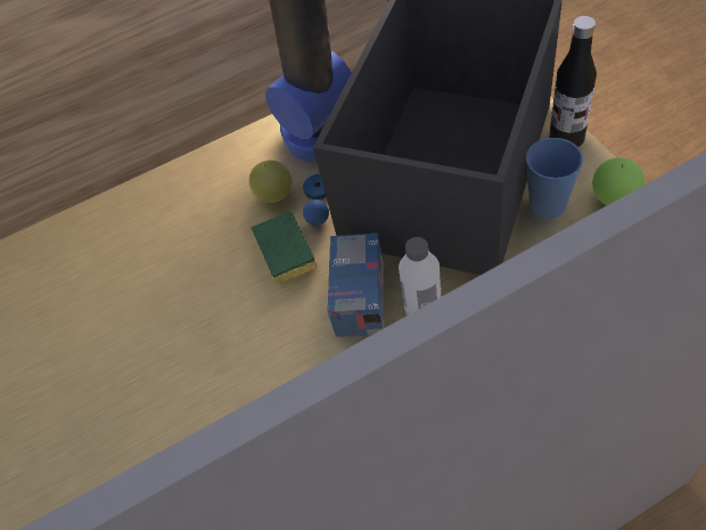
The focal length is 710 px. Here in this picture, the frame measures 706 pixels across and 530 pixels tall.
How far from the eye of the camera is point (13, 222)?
4.874 ft

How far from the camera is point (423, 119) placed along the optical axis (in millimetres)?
1265

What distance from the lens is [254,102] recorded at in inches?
61.38

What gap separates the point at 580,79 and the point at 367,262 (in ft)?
1.409

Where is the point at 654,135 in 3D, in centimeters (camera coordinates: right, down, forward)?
(89.0, -38.4, 206.0)

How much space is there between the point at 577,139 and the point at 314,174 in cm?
44.5

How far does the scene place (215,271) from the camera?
3.741 ft

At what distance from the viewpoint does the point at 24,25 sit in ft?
3.997

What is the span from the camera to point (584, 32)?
100.7 centimetres

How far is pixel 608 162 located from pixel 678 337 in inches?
19.28

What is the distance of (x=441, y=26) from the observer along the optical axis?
1180 mm

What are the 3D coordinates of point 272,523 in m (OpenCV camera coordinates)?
(-0.054, 0.174, 0.477)

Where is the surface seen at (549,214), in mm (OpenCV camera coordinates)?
(308, -78, 1097)

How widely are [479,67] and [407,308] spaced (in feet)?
1.554

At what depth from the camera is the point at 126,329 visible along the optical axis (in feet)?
3.612

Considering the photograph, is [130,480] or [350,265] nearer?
[130,480]

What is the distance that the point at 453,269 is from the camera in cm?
107.9

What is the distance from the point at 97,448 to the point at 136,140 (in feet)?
2.343

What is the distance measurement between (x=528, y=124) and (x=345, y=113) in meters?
0.264
